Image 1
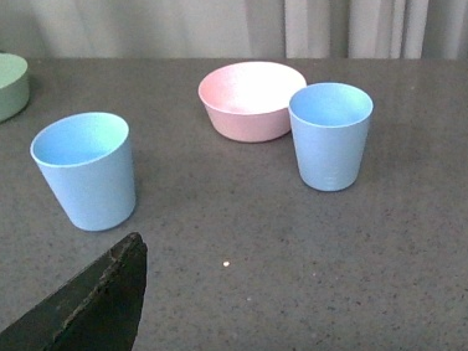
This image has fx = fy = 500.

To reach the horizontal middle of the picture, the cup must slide right.
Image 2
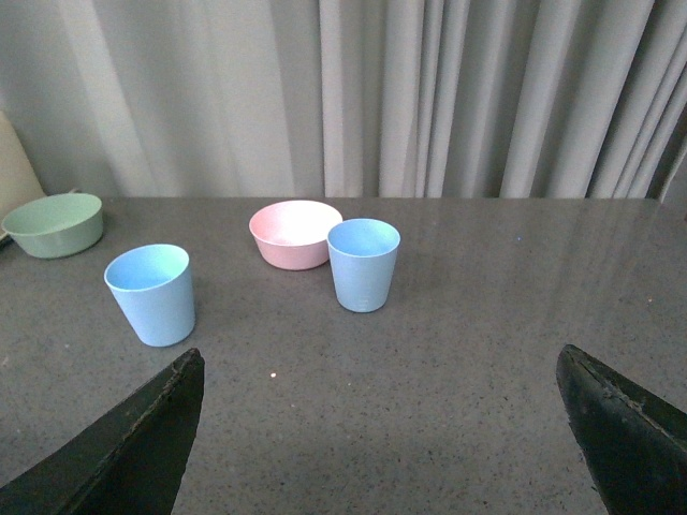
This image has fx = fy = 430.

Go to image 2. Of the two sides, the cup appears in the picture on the left.
